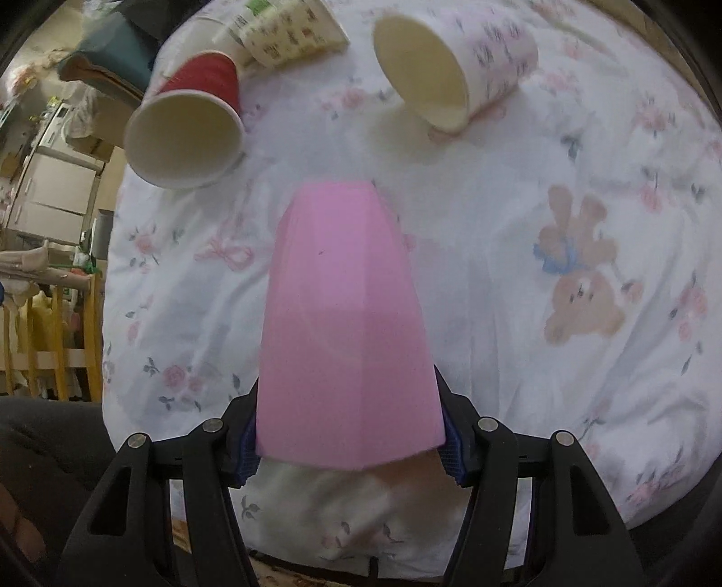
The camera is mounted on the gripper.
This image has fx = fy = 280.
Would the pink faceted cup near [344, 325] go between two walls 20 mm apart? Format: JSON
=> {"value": false}
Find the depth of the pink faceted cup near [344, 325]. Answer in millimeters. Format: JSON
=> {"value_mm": 80}
